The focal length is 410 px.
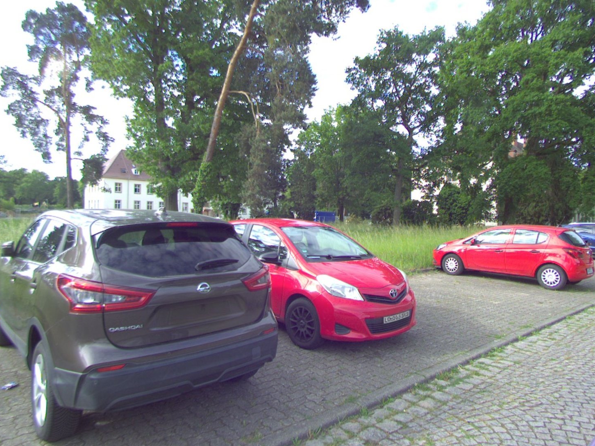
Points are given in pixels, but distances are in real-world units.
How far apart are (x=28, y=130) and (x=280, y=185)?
31.2m

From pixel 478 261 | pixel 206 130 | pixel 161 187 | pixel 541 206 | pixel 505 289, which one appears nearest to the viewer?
pixel 505 289

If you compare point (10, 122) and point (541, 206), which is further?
point (541, 206)

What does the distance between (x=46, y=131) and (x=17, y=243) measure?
1716 inches

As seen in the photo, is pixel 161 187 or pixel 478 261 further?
pixel 161 187

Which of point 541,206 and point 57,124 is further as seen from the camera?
point 541,206

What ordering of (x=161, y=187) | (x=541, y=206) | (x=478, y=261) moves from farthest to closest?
(x=541, y=206), (x=161, y=187), (x=478, y=261)

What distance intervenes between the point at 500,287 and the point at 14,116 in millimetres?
44928

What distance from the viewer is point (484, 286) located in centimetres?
960

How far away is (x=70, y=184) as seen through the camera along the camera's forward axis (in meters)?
39.5

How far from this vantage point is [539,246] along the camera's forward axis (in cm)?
988

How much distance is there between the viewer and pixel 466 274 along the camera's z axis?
11505mm

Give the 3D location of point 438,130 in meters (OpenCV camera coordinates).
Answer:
(13.63, -8.57, 39.02)

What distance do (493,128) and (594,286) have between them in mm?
31179

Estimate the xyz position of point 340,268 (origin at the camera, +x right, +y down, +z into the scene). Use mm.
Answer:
(520, 527, 4940)

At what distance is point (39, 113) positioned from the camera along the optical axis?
130ft

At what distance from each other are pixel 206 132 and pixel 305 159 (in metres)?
28.7

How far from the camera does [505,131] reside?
4229 centimetres

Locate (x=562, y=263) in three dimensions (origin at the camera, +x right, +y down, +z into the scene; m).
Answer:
(6.25, 0.93, 9.61)

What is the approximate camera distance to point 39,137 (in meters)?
40.5

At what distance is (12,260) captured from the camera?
4.30 metres

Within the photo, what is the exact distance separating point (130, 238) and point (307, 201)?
53.4 metres

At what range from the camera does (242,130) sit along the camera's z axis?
1070 inches
